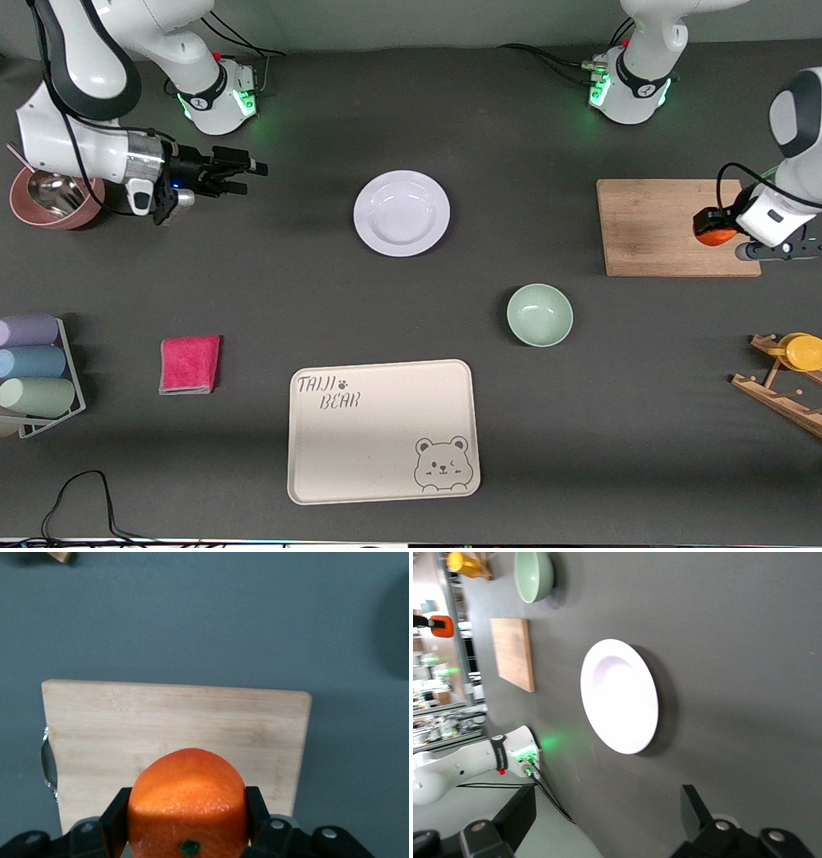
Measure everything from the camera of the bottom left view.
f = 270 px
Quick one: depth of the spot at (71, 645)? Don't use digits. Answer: thirty-three centimetres
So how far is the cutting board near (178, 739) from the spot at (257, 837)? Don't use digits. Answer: twenty-five centimetres
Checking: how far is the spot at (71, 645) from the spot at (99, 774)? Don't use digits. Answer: seventeen centimetres
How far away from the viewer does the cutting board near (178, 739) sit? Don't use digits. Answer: thirty-five centimetres
